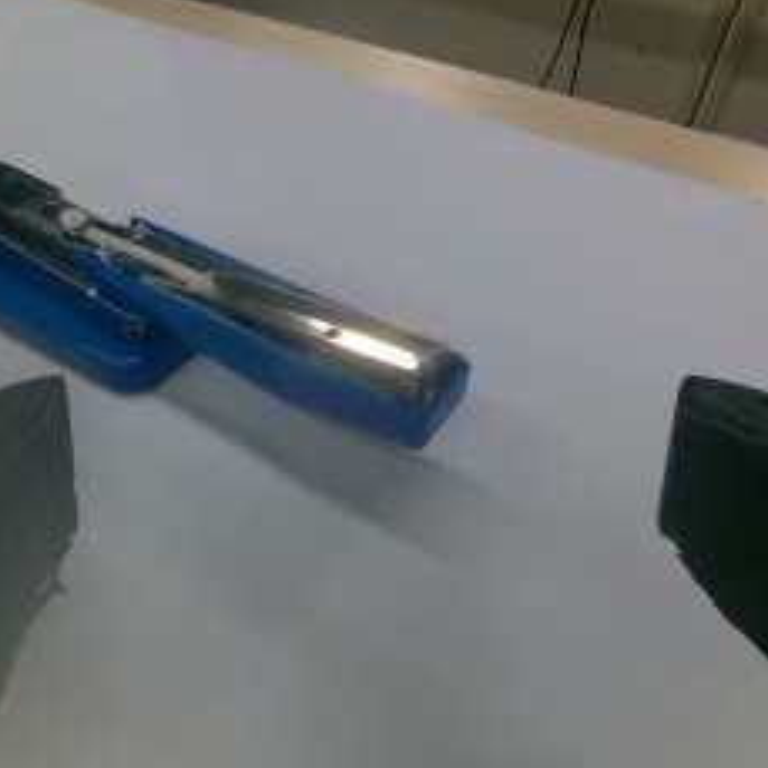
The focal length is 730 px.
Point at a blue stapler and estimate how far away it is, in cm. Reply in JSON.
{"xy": [115, 296], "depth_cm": 20.7}
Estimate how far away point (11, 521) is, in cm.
7.6
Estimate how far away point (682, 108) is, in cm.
128.2
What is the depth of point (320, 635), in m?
0.158
